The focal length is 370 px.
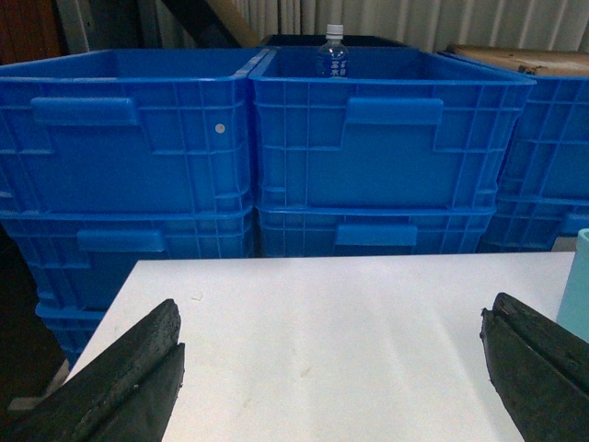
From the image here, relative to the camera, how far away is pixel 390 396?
1.003 ft

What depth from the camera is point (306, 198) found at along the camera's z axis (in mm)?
470

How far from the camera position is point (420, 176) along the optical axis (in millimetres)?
459

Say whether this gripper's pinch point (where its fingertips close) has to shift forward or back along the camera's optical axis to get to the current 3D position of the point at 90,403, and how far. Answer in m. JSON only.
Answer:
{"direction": "back", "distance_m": 0.035}

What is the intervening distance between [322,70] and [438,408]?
61.3 cm

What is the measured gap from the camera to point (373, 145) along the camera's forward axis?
1.427 ft

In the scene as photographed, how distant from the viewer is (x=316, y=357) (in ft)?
1.121

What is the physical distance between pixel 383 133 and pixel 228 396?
12.49 inches

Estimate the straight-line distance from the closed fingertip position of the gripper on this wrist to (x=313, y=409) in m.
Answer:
0.229

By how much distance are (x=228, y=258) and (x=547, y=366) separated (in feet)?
1.436

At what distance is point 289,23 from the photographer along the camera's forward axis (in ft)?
5.681

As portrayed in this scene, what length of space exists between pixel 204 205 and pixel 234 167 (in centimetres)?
6.2

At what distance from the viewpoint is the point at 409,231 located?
18.94 inches

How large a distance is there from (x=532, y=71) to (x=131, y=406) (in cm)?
56.2

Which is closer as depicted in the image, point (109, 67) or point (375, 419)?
point (375, 419)

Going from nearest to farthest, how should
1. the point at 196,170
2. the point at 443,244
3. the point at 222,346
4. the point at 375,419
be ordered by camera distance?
the point at 375,419 < the point at 222,346 < the point at 196,170 < the point at 443,244

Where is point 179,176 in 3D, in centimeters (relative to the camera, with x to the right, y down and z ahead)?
(-14.2, -6.2, 42.7)

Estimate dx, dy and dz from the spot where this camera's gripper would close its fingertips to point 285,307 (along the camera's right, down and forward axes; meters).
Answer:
(-0.026, 0.061, 0.302)

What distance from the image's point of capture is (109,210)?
450mm

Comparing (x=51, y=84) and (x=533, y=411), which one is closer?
(x=533, y=411)

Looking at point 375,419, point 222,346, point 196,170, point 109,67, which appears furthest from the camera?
point 109,67

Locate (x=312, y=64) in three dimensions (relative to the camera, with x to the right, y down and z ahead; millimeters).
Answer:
(22, -342, 763)

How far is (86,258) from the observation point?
0.484 meters

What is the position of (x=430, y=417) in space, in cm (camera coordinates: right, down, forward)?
(10.1, 14.7, 28.9)

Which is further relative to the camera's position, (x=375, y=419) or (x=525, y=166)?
(x=525, y=166)

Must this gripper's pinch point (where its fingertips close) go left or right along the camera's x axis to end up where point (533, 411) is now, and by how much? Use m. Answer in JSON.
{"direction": "right", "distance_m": 0.045}

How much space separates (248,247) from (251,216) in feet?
0.148
